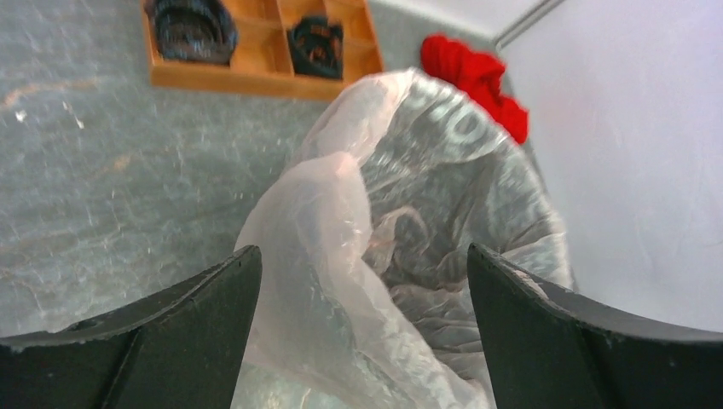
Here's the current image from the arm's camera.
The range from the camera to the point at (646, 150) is 0.73 m.
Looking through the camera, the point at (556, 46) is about 0.87 m away.
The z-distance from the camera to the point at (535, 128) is 0.92 m.
